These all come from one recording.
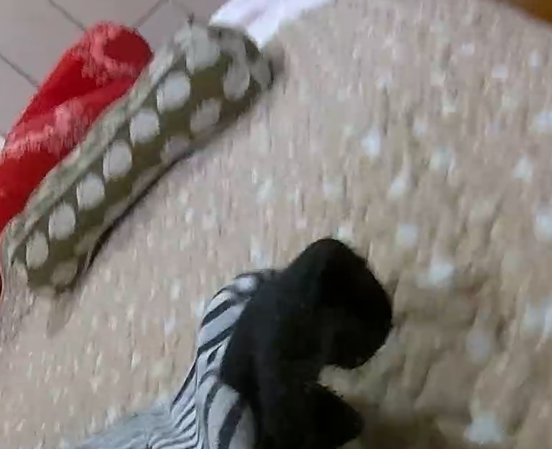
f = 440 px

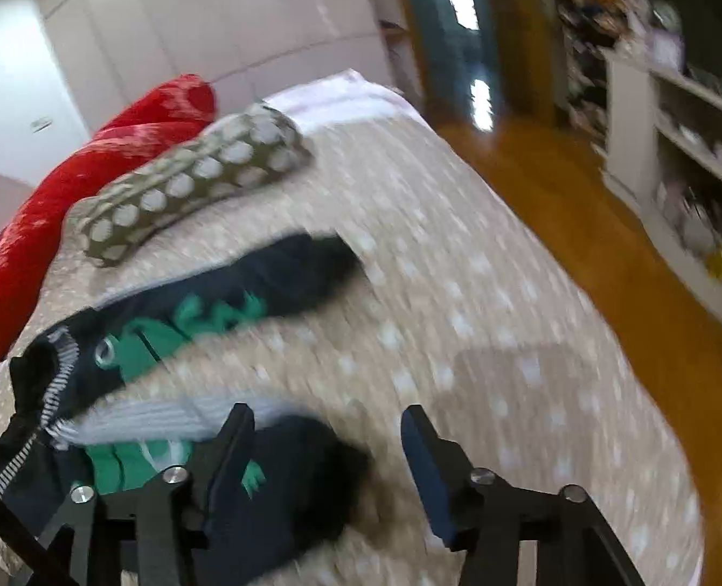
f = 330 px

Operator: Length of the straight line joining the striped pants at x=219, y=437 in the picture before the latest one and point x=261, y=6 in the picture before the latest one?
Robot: ~1012 millimeters
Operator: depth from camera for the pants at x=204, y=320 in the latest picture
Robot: ~249 millimeters
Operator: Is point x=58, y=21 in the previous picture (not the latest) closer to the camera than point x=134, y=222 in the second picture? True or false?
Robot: false
